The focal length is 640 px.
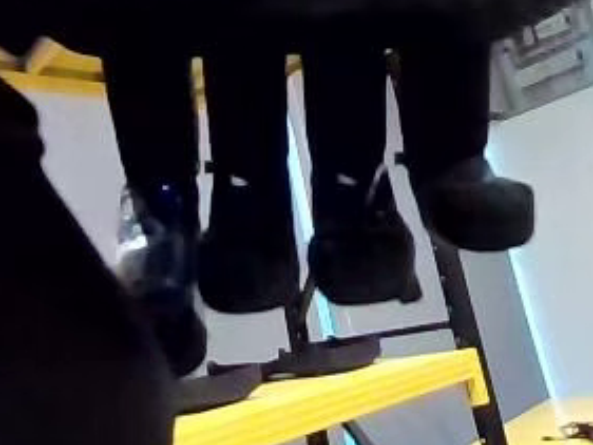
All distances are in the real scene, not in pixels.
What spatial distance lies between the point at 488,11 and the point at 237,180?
0.055m

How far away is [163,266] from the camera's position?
0.311ft

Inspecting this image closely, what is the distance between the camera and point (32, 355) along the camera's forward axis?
0.055 meters

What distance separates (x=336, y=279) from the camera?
0.136 meters

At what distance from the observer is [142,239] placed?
3.75 inches

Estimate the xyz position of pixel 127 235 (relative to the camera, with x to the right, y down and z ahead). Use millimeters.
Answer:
(-26, 2, 96)

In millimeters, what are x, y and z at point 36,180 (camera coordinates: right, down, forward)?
(-25, -4, 59)

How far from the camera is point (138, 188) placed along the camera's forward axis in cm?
9.6

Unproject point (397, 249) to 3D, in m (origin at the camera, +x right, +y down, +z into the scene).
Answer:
(0.021, 0.006, 0.136)

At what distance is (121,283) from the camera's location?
0.216 feet

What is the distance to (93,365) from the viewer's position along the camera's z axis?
0.059 metres

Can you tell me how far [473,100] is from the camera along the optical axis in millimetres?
118

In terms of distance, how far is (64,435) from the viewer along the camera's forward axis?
5.7cm
